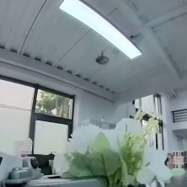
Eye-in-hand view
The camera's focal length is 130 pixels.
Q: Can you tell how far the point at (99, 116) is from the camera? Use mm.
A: 3330 millimetres
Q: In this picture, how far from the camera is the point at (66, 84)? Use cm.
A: 300.1 centimetres
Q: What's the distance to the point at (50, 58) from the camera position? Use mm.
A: 2607 millimetres
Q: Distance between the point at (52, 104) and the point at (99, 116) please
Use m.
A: 1.219 metres
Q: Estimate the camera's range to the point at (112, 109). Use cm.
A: 372.7 centimetres
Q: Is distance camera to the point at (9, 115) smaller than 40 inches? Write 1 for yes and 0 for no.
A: 0
